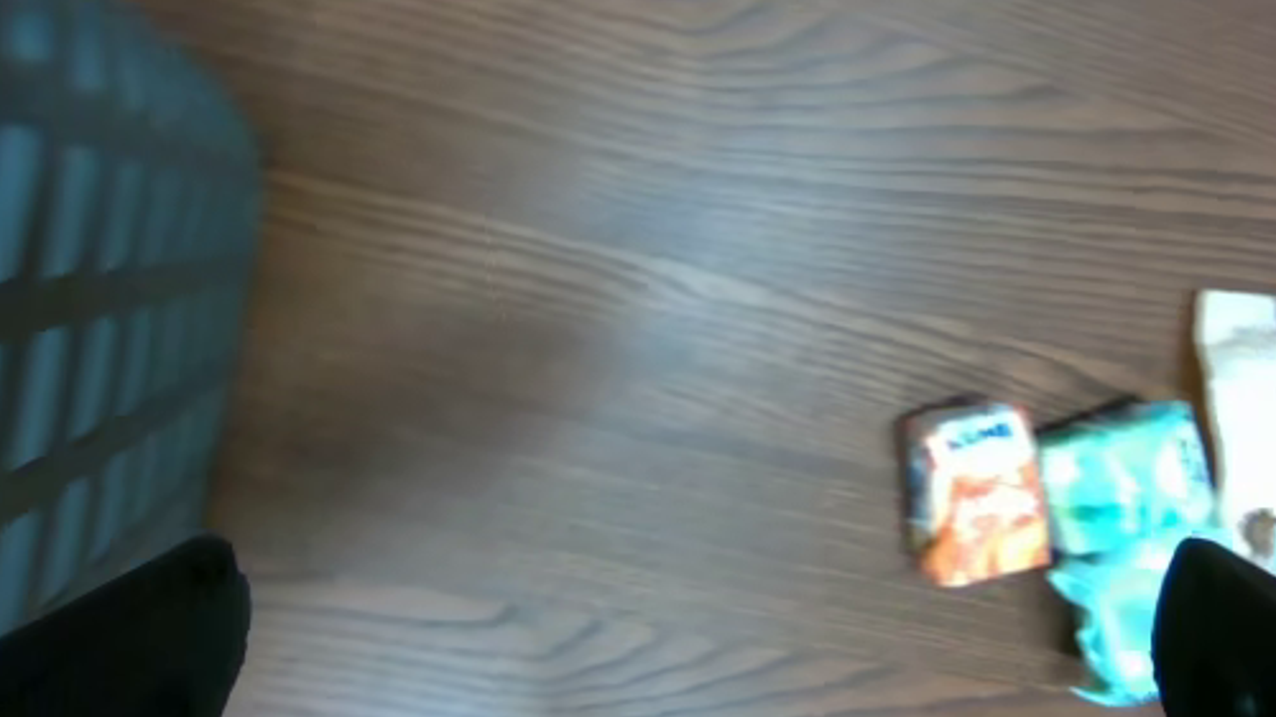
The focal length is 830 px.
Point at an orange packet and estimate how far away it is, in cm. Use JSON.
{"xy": [981, 539], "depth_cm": 36.0}
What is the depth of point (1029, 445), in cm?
36.0
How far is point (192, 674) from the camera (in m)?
0.086
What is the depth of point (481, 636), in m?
0.359
